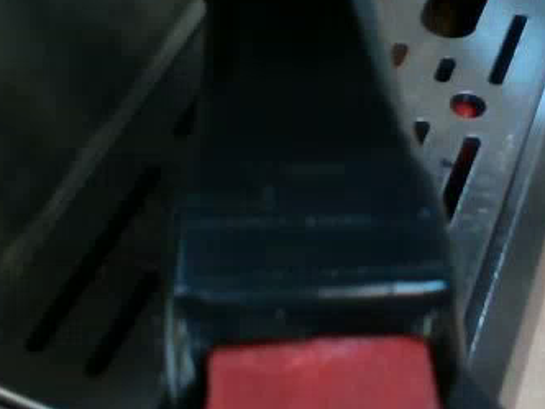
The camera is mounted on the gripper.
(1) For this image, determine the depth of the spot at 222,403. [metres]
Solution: 0.081 metres
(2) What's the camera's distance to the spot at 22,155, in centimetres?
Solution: 24.4 centimetres
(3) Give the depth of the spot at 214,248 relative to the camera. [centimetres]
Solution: 8.7 centimetres
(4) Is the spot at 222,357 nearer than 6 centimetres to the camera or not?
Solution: Nope
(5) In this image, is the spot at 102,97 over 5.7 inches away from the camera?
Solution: Yep
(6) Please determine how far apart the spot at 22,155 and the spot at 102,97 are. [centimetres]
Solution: 4.2 centimetres
